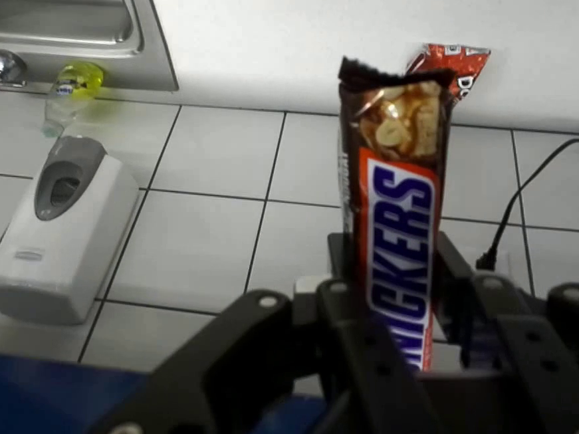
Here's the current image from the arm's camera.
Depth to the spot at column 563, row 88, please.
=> Approx. 29.8 in
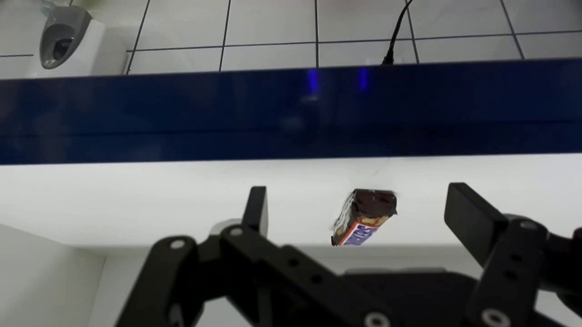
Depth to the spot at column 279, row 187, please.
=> Approx. 9.9 in
